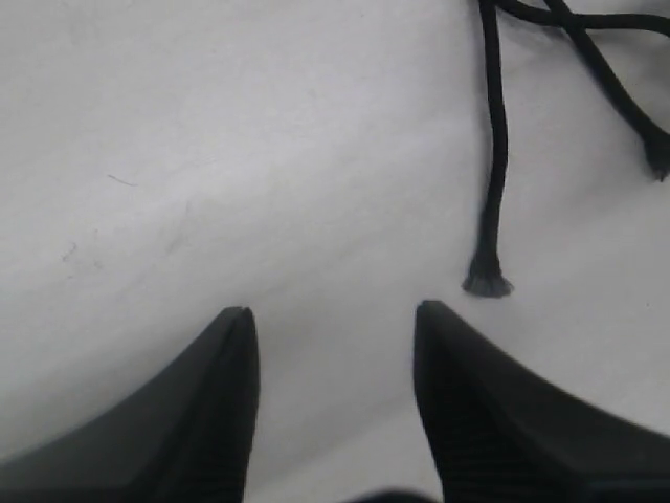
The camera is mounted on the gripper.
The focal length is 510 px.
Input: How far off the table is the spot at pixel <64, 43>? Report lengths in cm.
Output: Relative to the table, the height of the spot at pixel <64, 43> is 0.0 cm.
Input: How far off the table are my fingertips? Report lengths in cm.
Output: To bring its tips level with the table, the hand must descend 11.1 cm.
